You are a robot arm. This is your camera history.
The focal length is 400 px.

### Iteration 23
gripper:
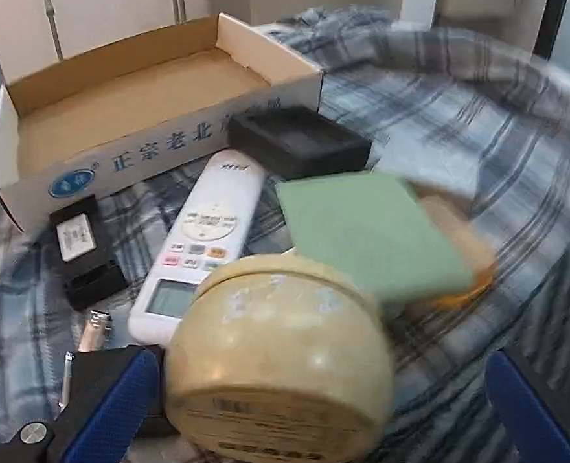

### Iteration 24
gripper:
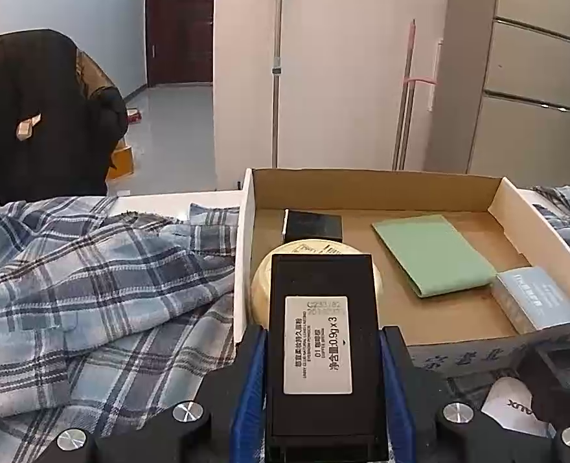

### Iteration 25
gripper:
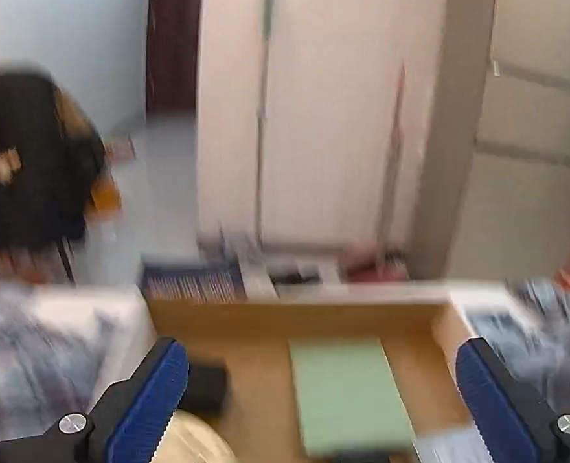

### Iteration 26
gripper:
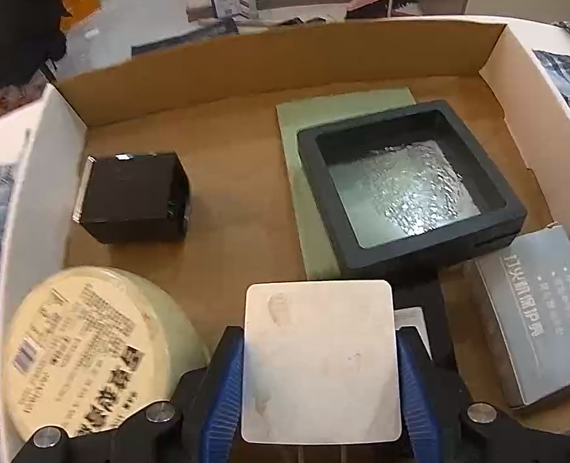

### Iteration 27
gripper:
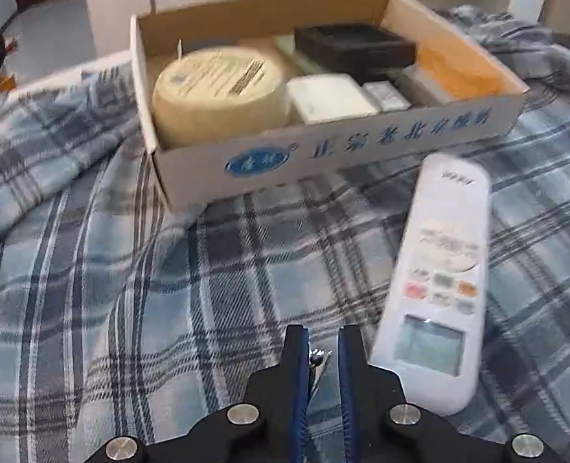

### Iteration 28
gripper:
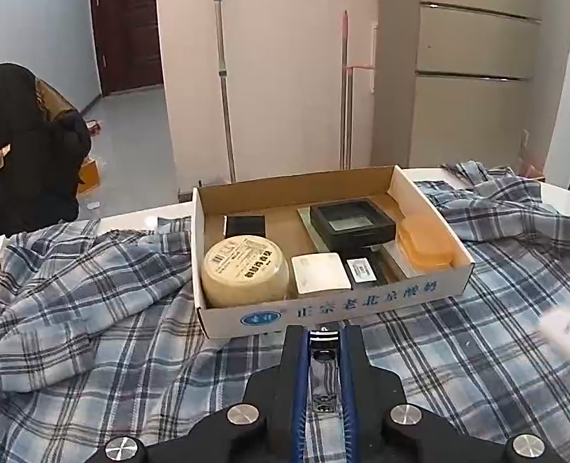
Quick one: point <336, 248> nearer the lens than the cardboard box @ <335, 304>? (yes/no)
no

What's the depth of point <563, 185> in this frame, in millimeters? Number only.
1652

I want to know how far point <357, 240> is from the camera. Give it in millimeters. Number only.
370

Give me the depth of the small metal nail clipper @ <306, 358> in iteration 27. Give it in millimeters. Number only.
103

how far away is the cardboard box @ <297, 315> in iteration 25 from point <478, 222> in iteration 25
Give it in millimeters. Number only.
1086

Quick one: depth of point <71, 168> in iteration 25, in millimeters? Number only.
1187

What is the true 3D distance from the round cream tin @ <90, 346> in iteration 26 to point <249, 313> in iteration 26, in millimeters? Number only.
50

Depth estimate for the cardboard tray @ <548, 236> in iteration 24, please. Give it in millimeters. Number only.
266

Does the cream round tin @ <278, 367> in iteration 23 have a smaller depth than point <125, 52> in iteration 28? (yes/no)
yes

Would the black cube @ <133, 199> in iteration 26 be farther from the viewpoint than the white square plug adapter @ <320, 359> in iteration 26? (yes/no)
yes

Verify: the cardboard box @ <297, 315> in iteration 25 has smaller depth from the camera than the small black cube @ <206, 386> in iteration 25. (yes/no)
no

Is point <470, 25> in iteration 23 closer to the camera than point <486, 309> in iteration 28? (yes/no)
no

